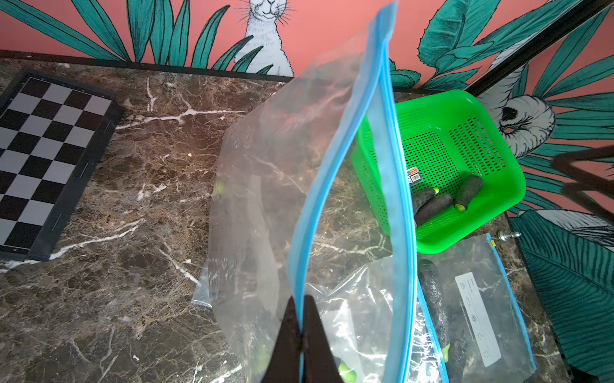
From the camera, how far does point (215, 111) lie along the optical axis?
1.411 ft

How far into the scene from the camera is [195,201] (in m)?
0.370

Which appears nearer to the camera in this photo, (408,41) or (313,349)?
(313,349)

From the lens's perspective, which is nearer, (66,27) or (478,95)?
(66,27)

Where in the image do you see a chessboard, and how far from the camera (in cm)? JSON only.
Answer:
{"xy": [50, 158], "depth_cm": 30.2}

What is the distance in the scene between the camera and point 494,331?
437mm

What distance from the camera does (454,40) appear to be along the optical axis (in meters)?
0.528

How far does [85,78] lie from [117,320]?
1.270 feet

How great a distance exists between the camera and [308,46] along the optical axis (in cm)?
48.3

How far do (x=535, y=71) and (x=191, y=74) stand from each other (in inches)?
33.80

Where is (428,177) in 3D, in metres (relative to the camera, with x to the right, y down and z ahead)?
(0.310, -0.019, 0.524)

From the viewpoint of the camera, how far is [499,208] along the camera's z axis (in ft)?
1.419

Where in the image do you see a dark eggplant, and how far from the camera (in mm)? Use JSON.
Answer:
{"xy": [434, 209], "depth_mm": 460}

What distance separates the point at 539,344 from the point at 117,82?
99.7 cm

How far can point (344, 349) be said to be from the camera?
36.1cm

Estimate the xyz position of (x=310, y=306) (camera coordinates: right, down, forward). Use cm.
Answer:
(0.4, 4.5, 8.5)

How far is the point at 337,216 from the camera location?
17.03 inches

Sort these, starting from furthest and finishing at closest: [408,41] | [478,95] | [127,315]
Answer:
[478,95]
[408,41]
[127,315]

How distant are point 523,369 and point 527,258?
28.4 cm

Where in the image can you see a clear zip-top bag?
[282, 173]
